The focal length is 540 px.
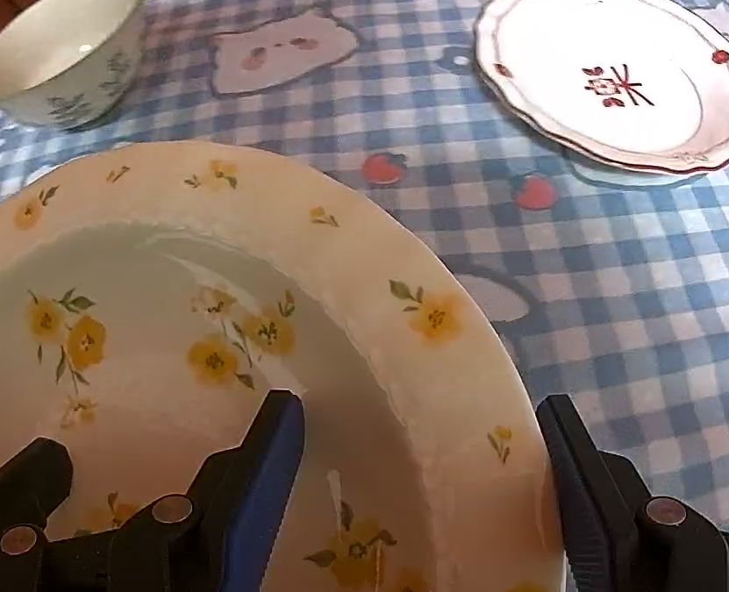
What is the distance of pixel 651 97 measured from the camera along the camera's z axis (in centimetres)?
27.7

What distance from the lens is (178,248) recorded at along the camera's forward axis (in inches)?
5.17

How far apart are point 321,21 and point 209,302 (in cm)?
28.3

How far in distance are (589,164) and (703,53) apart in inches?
4.97

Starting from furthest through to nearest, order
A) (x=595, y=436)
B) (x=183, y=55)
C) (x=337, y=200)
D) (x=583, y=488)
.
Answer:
(x=183, y=55)
(x=595, y=436)
(x=337, y=200)
(x=583, y=488)

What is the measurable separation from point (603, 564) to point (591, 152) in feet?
0.69

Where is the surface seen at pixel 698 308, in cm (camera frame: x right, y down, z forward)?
(15.9, 0.8, 22.3)

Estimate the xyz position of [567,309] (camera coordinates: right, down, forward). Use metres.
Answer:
(0.091, 0.007, 0.231)

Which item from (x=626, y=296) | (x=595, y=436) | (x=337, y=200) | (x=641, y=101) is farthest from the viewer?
(x=641, y=101)

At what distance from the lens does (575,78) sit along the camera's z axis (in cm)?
28.7

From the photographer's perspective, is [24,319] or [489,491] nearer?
[489,491]

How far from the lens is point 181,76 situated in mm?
331

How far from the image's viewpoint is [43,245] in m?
0.13

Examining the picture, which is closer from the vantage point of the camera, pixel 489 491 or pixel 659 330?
pixel 489 491

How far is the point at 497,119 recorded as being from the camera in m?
0.29

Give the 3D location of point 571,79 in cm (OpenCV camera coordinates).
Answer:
(12.2, -12.9, 28.6)

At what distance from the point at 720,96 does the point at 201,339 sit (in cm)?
31.0

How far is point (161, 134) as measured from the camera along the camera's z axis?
30.8cm

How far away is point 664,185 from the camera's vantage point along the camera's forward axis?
256 mm

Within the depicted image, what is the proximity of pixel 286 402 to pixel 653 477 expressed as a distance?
168mm

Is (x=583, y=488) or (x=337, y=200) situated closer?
(x=583, y=488)

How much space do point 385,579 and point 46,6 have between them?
396mm

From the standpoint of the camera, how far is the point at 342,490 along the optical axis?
0.12m
